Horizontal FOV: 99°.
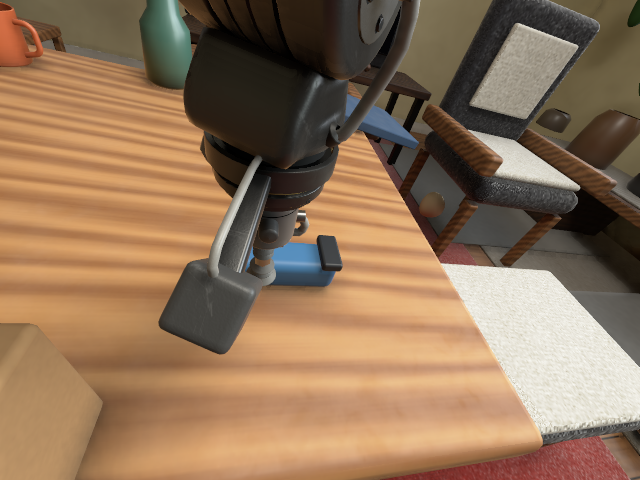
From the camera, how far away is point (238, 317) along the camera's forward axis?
86mm

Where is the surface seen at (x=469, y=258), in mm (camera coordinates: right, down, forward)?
(997, 123, 1829)

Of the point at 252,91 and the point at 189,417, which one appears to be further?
the point at 189,417

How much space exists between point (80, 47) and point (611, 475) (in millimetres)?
4576

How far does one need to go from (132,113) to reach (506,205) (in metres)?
1.626

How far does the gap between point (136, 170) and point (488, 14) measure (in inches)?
71.50

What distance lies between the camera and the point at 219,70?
10.6 cm

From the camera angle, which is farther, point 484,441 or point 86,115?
point 86,115

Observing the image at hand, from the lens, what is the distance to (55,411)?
165mm

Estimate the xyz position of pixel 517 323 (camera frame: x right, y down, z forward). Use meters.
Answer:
(0.565, 0.239, 0.784)

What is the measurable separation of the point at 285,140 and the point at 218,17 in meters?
0.050

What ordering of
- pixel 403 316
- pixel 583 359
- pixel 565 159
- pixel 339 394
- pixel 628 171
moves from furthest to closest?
pixel 628 171 → pixel 565 159 → pixel 583 359 → pixel 403 316 → pixel 339 394

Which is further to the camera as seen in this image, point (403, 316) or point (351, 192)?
point (351, 192)

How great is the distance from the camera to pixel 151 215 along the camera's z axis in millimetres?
392

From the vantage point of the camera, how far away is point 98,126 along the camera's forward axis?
0.522m

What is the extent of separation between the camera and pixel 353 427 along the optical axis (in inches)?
10.27

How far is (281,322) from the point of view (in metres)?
0.321

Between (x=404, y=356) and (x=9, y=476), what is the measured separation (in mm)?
320

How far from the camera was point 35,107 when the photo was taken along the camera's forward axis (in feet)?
1.694

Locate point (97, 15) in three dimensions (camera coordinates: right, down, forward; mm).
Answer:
(-1991, -2009, 2454)

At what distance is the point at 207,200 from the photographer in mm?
445

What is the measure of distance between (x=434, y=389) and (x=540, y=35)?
193.4 cm

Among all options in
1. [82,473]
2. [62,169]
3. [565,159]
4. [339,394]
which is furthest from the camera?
[565,159]
